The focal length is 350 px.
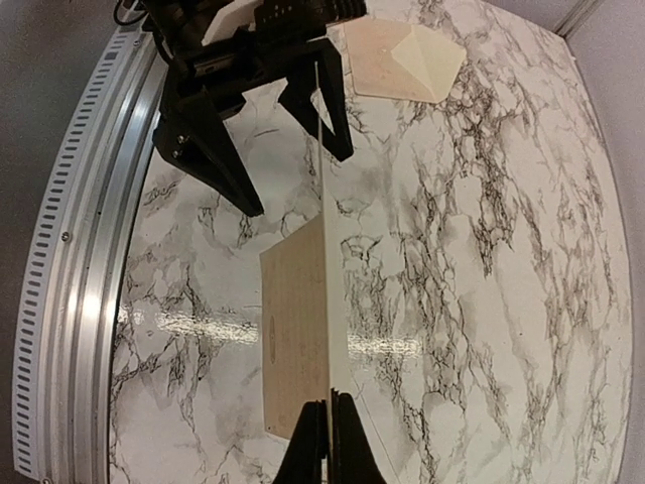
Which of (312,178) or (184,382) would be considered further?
(312,178)

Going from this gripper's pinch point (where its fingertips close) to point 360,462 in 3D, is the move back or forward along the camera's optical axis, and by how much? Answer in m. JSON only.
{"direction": "back", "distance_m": 0.032}

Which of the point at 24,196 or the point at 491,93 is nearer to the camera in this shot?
the point at 24,196

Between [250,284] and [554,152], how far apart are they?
1.558 feet

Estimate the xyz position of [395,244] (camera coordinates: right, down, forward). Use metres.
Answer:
(0.084, 0.005, 0.354)

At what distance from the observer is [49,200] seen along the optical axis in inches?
12.40

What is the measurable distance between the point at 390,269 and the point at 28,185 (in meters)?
0.430

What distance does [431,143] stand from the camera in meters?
0.396

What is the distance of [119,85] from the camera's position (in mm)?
362

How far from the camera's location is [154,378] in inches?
11.26

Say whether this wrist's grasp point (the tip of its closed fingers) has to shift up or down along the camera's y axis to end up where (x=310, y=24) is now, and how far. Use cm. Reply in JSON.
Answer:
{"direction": "up", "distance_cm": 14.7}

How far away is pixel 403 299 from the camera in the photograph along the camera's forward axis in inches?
13.38

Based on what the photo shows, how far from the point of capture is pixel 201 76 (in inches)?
6.92

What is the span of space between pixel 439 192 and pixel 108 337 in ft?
1.267

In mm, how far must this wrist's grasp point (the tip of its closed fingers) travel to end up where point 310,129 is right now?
218

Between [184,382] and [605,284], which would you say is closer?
[184,382]

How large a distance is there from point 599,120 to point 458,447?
627mm

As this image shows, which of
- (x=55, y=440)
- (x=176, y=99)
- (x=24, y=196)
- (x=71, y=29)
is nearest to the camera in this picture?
(x=176, y=99)

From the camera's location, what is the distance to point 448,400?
0.318 metres

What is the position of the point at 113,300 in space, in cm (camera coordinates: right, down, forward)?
(-19.8, 6.0, 30.1)

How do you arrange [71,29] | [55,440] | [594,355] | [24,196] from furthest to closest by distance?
[71,29] > [594,355] > [24,196] > [55,440]

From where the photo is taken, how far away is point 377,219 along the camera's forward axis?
14.12 inches

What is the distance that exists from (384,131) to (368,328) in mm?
223

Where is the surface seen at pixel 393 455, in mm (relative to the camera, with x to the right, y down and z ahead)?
(79, 214, 296)

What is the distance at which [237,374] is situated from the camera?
299mm

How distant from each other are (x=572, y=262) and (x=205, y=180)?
1.521 feet

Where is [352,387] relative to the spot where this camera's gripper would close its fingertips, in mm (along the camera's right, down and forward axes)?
(35, 88, 216)
